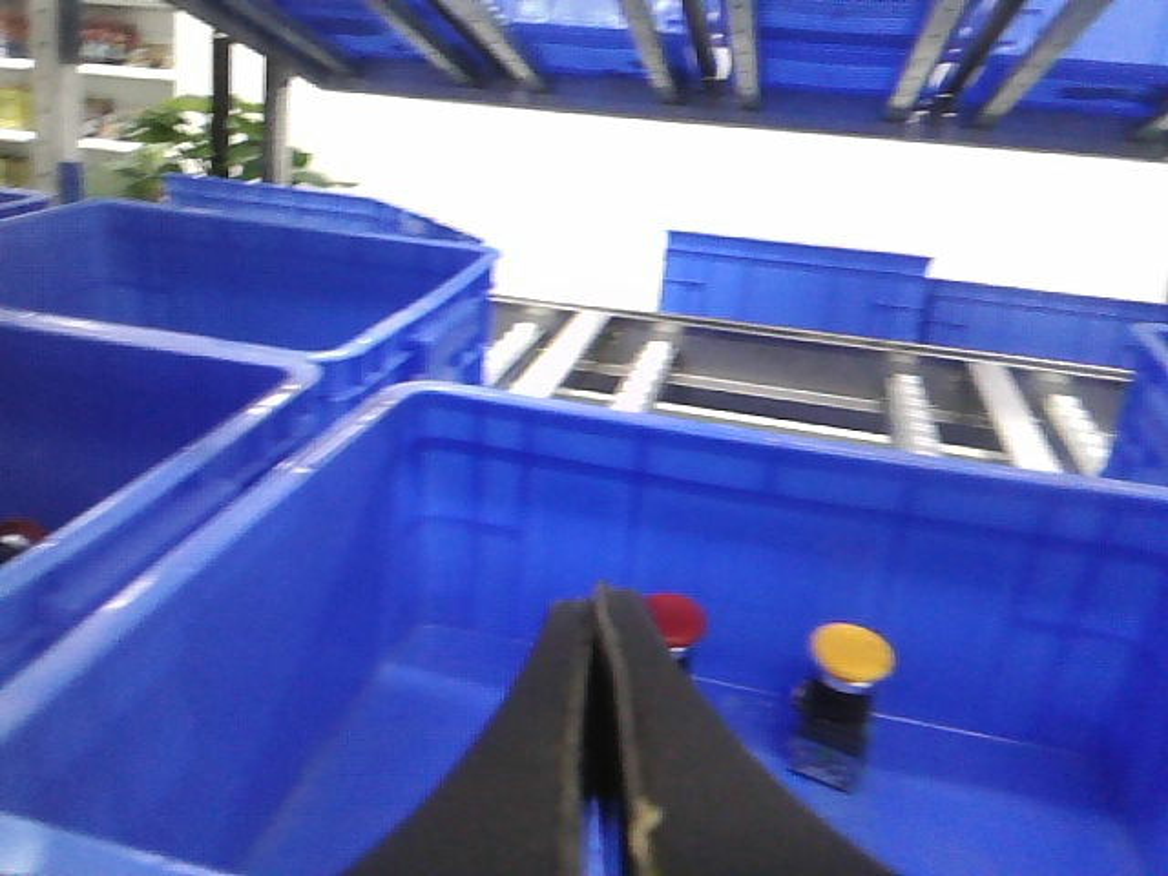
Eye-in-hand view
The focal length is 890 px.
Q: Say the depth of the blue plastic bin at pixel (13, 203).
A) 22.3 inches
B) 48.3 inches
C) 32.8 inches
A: C
